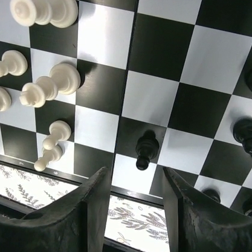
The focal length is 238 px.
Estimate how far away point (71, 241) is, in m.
0.067
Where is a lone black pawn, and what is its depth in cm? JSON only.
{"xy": [147, 150], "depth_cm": 16.1}
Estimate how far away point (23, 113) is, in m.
0.176
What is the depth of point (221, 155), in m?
0.161
